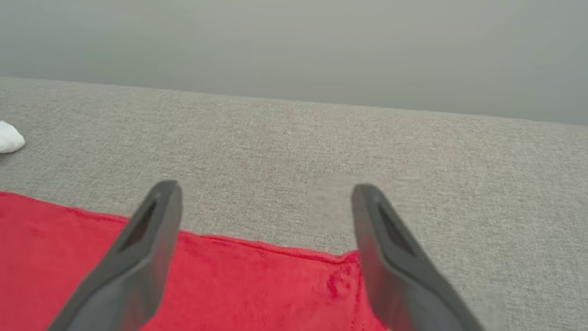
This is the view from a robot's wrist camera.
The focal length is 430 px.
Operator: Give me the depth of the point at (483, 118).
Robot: 40.8 centimetres
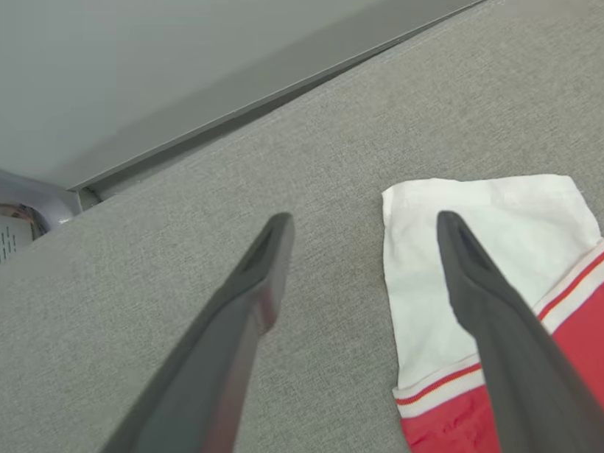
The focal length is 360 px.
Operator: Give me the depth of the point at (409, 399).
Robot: 20.4 centimetres
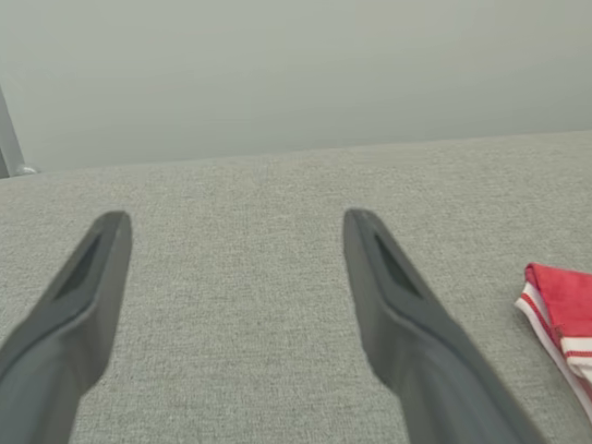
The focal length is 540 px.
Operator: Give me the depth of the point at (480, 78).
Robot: 68.6 centimetres
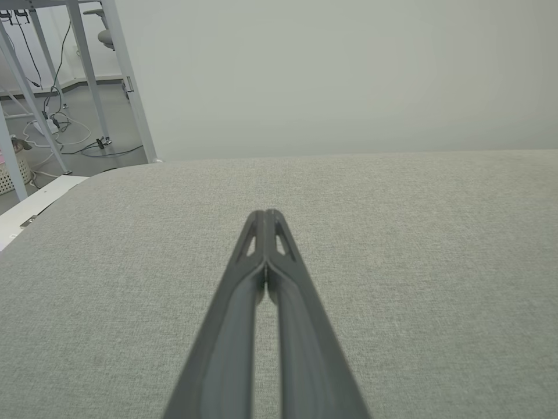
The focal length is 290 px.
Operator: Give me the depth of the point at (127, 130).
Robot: 166.3 centimetres
